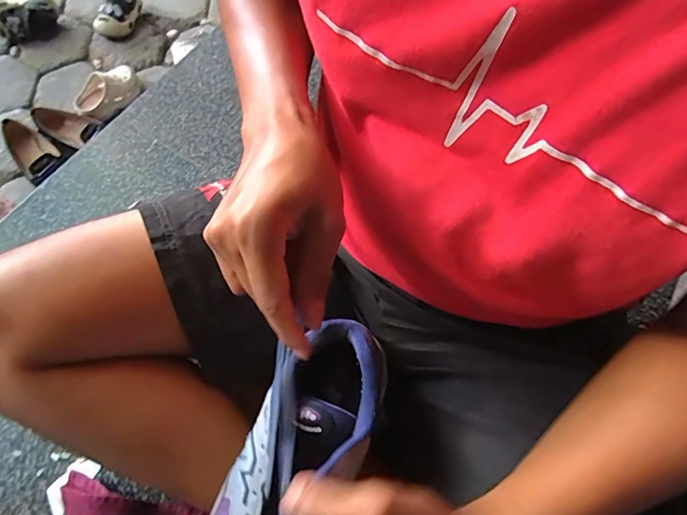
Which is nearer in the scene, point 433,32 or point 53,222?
point 433,32

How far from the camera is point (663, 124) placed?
196 millimetres

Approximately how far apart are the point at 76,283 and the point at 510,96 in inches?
13.96

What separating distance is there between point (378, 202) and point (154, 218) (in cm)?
22.4

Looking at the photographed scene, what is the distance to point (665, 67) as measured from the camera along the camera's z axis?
18.4 cm

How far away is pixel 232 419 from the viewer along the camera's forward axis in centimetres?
42.6

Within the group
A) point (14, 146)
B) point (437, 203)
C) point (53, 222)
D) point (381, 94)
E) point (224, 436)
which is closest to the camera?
point (381, 94)

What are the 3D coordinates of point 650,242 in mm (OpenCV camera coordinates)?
(148, -7, 231)

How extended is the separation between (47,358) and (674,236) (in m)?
0.428

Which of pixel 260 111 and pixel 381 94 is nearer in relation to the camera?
pixel 381 94

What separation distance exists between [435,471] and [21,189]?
3.489ft

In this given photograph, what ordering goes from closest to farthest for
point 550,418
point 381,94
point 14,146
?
1. point 381,94
2. point 550,418
3. point 14,146

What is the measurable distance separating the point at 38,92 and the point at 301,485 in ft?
4.053

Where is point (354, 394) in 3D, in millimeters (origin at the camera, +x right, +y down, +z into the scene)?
(10, 133, 438)

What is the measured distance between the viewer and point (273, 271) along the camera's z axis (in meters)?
0.250

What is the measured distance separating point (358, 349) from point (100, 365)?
22.3cm

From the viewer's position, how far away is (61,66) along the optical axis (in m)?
1.130

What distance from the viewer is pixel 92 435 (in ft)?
1.208

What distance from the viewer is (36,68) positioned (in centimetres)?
111.8

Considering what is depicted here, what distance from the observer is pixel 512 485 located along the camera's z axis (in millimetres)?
285

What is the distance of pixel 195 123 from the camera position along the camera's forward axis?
0.920 metres

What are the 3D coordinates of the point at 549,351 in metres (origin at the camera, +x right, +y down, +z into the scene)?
(0.172, 0.080, 0.392)

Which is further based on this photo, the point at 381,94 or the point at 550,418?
the point at 550,418
